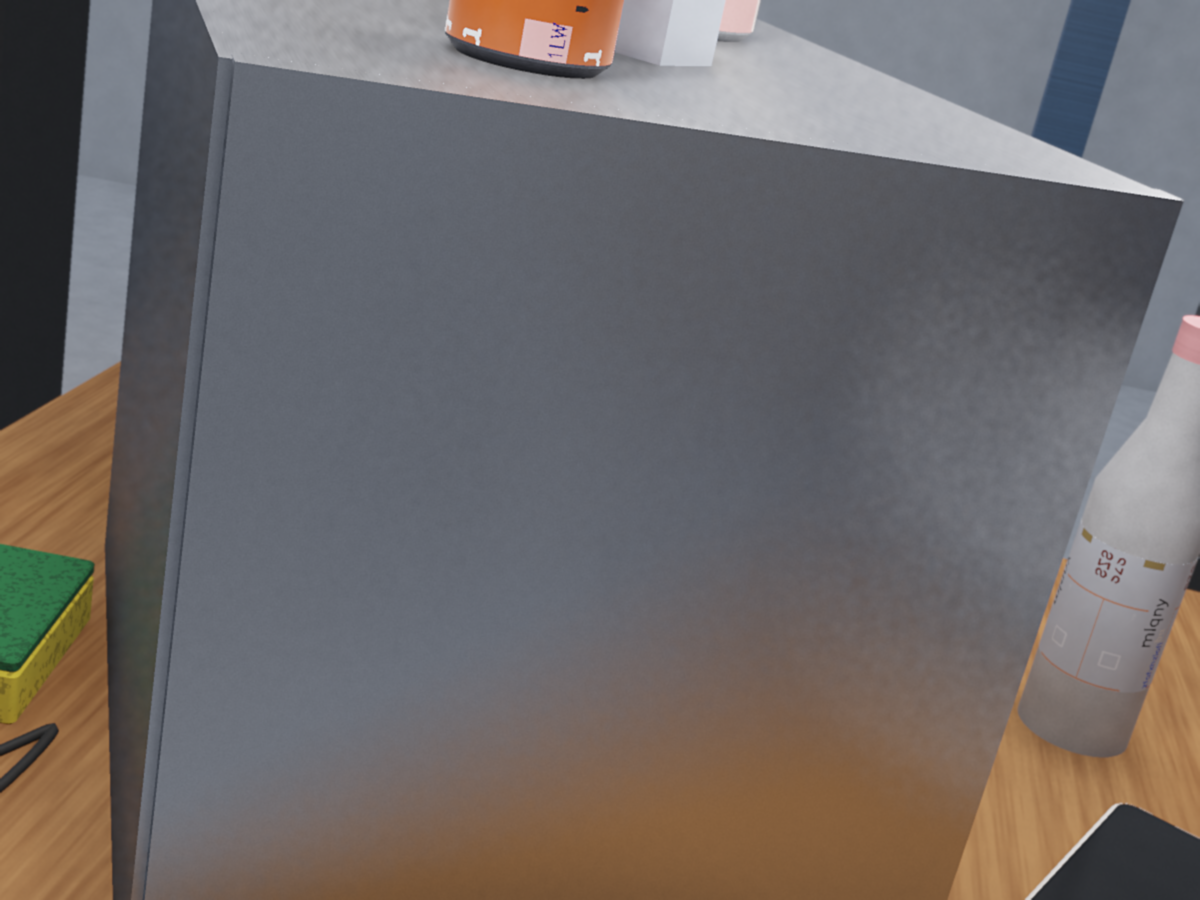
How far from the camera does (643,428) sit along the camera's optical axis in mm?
463

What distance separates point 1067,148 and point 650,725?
2.241 m

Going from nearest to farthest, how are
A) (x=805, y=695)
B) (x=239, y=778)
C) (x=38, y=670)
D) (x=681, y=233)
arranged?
(x=681, y=233) → (x=239, y=778) → (x=805, y=695) → (x=38, y=670)

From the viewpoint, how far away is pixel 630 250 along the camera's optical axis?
43.9 cm

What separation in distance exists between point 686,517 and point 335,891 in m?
0.166

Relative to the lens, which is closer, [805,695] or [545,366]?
[545,366]

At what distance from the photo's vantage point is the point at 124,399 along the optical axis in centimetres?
72.2

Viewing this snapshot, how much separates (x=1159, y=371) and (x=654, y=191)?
157.48 inches

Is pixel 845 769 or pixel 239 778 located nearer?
pixel 239 778

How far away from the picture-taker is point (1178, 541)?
30.37 inches

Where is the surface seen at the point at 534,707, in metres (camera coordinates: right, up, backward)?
(-0.021, -0.082, -0.493)

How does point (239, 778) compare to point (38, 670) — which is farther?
point (38, 670)

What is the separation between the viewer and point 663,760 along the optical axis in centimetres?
51.7

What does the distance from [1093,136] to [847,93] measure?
3611 millimetres

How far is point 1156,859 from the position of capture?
2.364 ft

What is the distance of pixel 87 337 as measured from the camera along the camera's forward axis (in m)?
2.991

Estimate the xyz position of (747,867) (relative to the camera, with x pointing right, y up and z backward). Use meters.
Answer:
(0.052, -0.148, -0.548)

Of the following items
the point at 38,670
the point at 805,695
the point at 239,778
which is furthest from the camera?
the point at 38,670

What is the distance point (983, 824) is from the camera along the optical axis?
0.735 meters

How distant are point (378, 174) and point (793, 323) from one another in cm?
13.3

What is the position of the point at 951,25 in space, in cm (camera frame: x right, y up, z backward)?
(87.3, 105.4, -384.9)

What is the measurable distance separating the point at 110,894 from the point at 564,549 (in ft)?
0.784

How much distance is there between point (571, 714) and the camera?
0.499 meters
